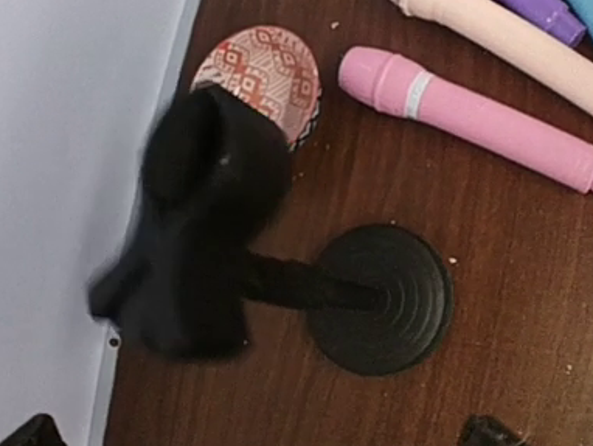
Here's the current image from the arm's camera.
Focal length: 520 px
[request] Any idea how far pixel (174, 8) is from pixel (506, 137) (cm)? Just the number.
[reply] 38.2
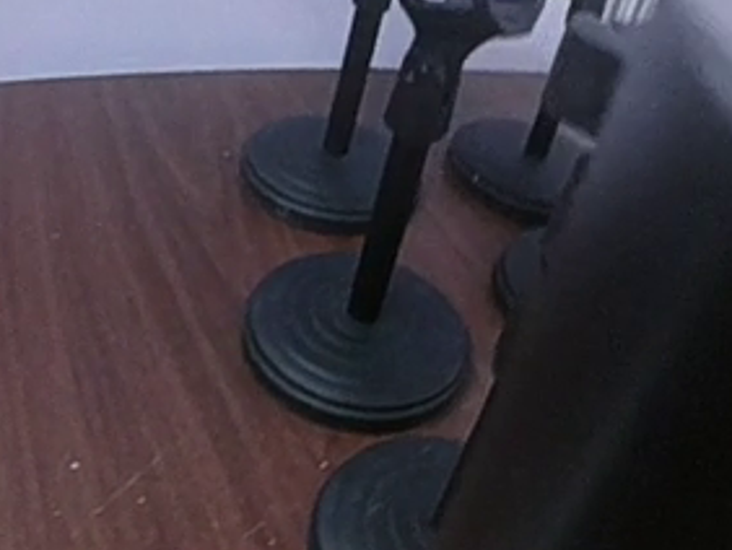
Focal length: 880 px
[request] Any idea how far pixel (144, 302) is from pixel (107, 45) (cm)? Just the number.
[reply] 29.5
